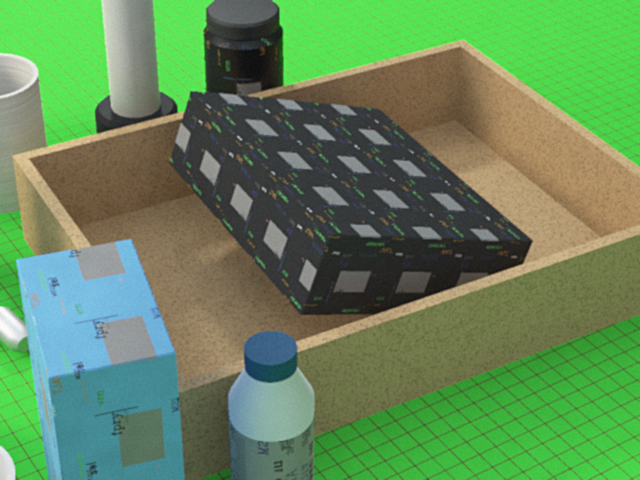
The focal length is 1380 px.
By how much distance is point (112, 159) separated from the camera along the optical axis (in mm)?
1058

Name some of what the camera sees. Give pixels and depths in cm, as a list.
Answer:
- box [339, 203]: 91.6 cm

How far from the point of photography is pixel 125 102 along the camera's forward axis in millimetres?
1143

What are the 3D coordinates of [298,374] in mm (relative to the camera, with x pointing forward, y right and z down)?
(784, -12, 76)

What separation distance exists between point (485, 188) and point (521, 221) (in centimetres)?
5.3

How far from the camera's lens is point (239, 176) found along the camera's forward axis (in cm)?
95.7

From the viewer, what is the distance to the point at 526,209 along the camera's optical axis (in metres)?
1.100

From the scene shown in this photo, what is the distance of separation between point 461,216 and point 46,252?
0.304 m

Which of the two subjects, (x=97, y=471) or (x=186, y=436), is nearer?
(x=97, y=471)

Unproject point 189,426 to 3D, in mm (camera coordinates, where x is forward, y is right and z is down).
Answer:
(828, -78, 112)

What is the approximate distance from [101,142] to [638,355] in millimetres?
424

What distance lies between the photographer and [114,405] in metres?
0.705

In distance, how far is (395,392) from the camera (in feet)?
2.973

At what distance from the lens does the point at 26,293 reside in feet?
2.420

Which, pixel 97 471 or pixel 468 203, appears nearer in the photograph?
pixel 97 471

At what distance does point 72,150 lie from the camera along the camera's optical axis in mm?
1036

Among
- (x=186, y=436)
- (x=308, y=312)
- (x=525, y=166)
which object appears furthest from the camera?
(x=525, y=166)

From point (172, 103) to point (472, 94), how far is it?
25.5 cm
